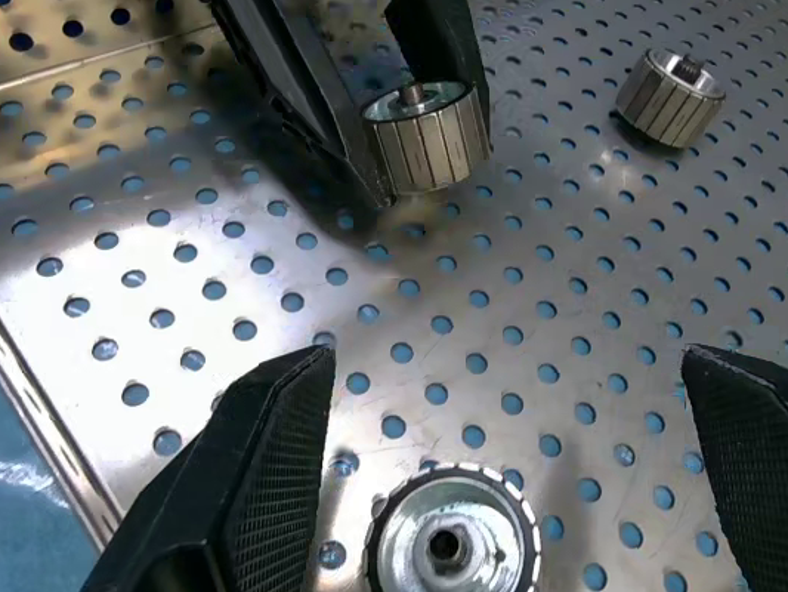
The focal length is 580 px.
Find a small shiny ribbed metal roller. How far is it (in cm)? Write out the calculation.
Location: (670, 98)
Endpoints: (632, 73), (708, 121)
Size in the image = √((708 − 632)² + (121 − 73)²) = 90 px
True size ≈ 3.3 cm
Depth = focal length × true size / size in the image = 580 × 3.3 / 90 = 21.3 cm
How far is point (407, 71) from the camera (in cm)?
21.5
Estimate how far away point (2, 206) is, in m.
0.152
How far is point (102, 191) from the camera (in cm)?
16.1
